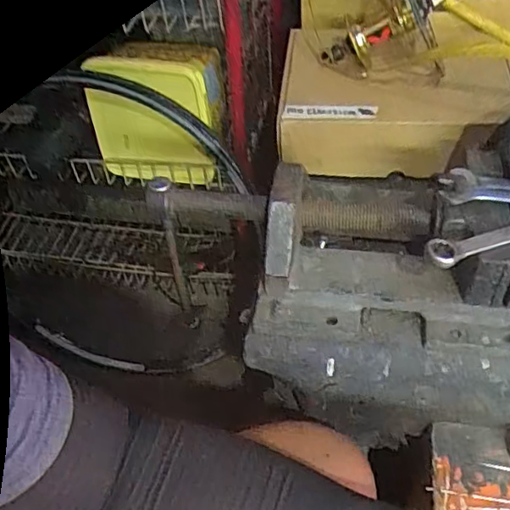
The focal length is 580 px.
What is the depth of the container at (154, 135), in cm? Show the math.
Opposite edges: (148, 42), (148, 180)
Physical size ≈ 21.5 cm
Size in pixels = 180 − 42 = 138 px
Depth = focal length × physical size / size in pixels = 580 × 21.5 / 138 = 90.4 cm
